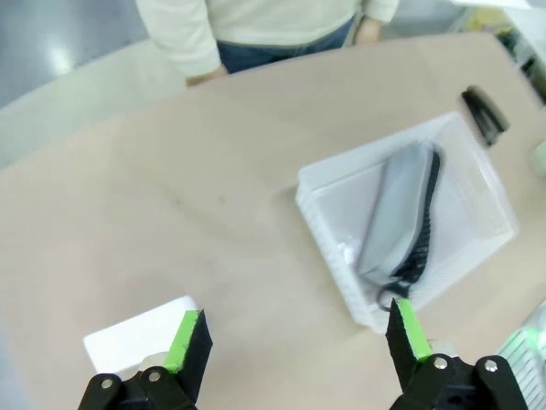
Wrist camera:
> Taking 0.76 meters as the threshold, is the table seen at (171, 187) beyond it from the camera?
No.
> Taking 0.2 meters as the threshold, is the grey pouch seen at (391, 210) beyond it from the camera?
Yes.
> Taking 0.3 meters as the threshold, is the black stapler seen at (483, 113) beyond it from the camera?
Yes.
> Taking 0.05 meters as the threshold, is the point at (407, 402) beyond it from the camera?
Yes.
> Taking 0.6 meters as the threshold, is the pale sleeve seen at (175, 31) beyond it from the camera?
No.
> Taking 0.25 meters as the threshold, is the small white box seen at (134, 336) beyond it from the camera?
Yes.
